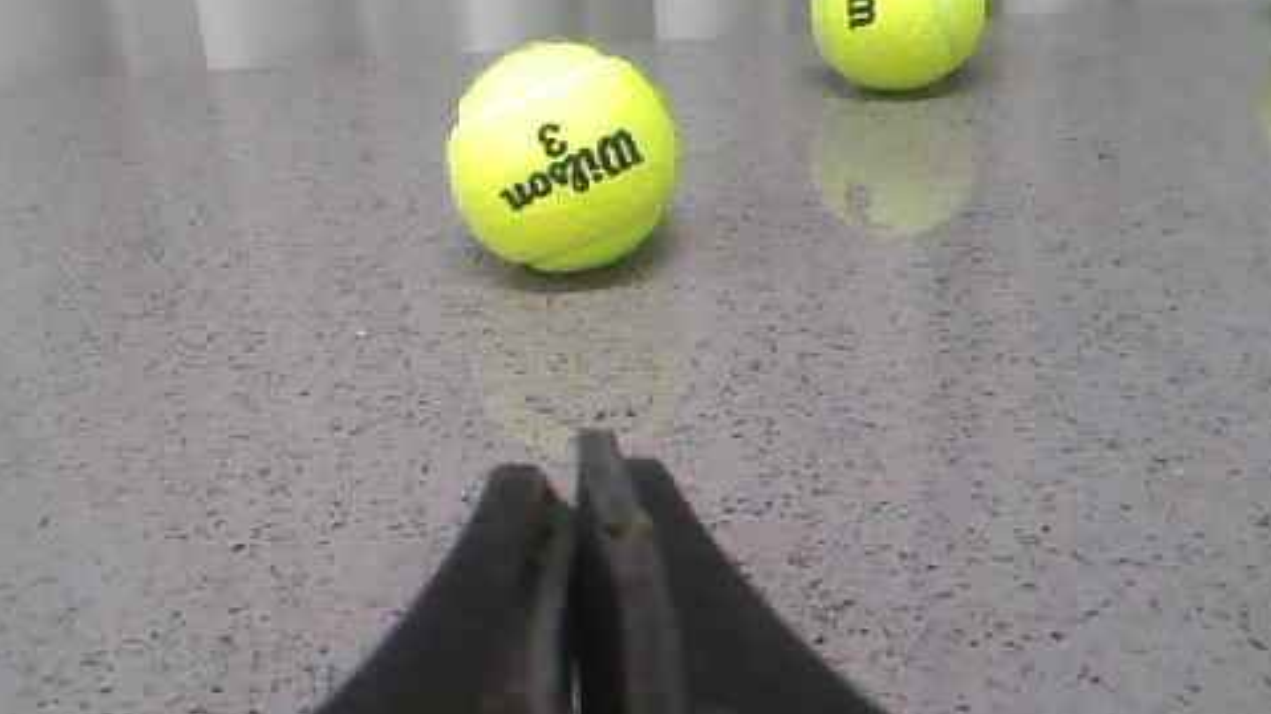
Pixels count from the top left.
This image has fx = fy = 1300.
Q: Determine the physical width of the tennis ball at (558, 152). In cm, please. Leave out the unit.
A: 6.4
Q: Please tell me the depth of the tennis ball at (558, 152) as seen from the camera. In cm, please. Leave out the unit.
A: 35.5
